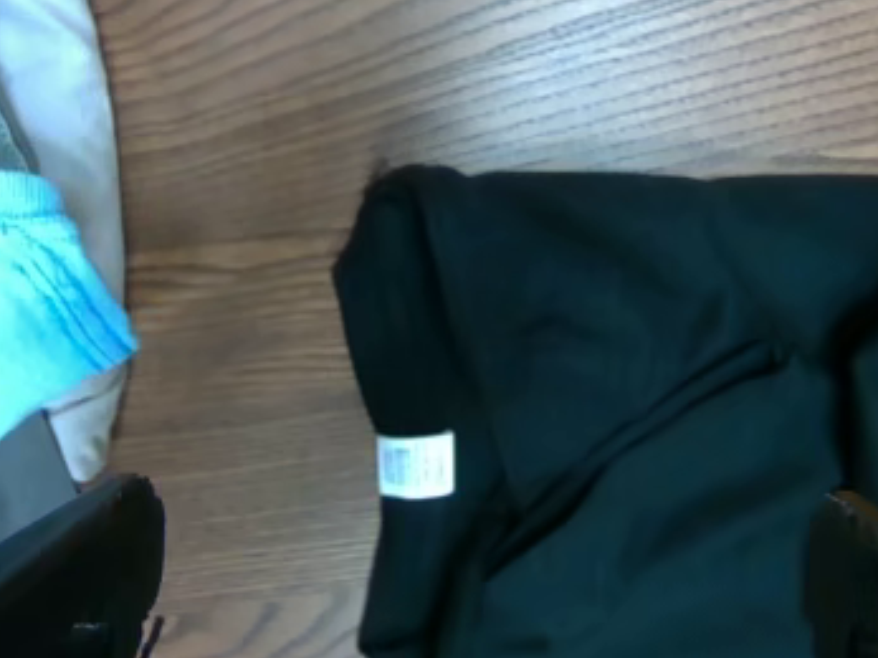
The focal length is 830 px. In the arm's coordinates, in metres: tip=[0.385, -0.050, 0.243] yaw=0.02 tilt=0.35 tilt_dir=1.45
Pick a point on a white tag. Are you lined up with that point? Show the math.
White tag: pixel (416, 456)
Going straight down, the gripper lands at: (455, 250)
Error right in the picture ≈ -0.016 m
Error up in the picture ≈ -0.089 m
Picture right, in the arm's axes = (cos(yaw), sin(yaw)) = (cos(0.02), sin(0.02)) = (1.000, 0.020)
Picture up, in the arm's axes = (-sin(yaw), cos(yaw)) = (-0.020, 1.000)
Move = error right · picture right + error up · picture up = -0.016 · (1.000, 0.020) + (-0.089) · (-0.020, 1.000) = (-0.014, -0.089) m
Target = tip + move = (0.385, -0.050) + (-0.014, -0.089) = (0.371, -0.139) m
Length of the move = √((-0.014)² + (-0.089)²) = 0.090 m
Lined up (within 0.02 m)? 0.090 ≥ 0.02, so no
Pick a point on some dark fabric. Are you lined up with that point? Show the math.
Dark fabric: pixel (697, 350)
Going straight down, the gripper lands at: (455, 250)
Error right in the picture ≈ 0.099 m
Error up in the picture ≈ -0.043 m
Picture right, in the arm's axes = (cos(yaw), sin(yaw)) = (cos(0.02), sin(0.02)) = (1.000, 0.020)
Picture up, in the arm's axes = (-sin(yaw), cos(yaw)) = (-0.020, 1.000)
Move = error right · picture right + error up · picture up = 0.099 · (1.000, 0.020) + (-0.043) · (-0.020, 1.000) = (0.100, -0.041) m
Target = tip + move = (0.385, -0.050) + (0.100, -0.041) = (0.485, -0.091) m
Length of the move = √(0.100² + (-0.041)²) = 0.108 m
Lined up (within 0.02 m)? 0.108 ≥ 0.02, so no
